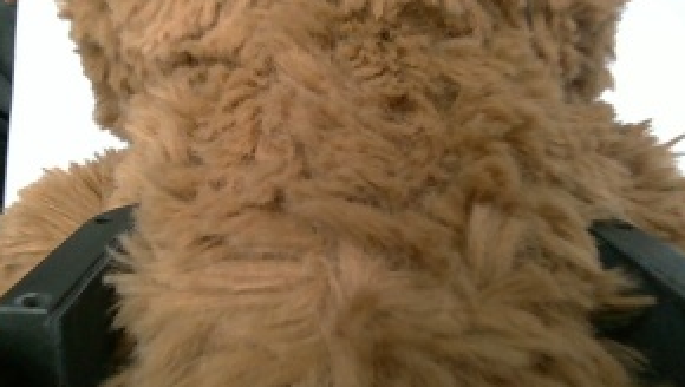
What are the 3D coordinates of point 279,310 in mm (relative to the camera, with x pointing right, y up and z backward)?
(-8, -15, -67)

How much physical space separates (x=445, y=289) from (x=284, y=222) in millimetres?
24

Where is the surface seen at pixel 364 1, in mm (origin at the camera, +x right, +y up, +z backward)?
(3, 30, -82)

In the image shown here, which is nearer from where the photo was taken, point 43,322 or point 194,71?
point 43,322

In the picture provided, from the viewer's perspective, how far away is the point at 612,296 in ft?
0.247

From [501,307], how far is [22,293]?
0.063 m

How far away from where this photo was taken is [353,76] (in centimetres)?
8.0

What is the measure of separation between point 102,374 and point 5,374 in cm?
1.2

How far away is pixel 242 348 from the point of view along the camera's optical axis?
0.212ft

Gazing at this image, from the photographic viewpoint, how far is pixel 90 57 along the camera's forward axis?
0.096 meters

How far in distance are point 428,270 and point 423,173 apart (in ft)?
0.048

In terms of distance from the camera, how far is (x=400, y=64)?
3.19 inches

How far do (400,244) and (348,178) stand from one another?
1.2 centimetres

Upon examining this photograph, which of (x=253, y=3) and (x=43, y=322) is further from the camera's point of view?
(x=253, y=3)

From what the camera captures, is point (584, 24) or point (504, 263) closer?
point (504, 263)

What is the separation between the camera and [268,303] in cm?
6.8

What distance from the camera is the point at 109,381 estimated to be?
0.069m

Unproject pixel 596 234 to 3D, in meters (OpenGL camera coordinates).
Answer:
(0.040, -0.007, -0.084)

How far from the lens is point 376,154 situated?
7.6 cm

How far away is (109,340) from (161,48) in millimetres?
48

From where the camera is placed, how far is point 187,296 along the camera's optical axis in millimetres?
69
